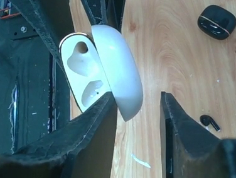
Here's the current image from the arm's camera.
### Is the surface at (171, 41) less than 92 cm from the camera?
yes

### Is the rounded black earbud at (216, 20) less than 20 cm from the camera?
no

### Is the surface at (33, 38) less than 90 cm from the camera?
yes

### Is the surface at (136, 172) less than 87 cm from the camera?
yes

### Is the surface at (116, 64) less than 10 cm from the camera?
no

